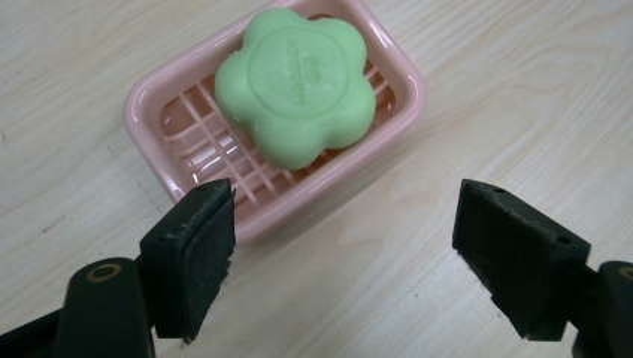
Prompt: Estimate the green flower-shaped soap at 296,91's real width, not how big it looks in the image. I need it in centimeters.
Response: roughly 6.3cm

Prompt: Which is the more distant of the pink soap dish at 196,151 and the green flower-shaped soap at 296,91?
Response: the pink soap dish

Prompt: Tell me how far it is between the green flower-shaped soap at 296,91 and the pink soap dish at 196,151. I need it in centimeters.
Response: roughly 6.3cm

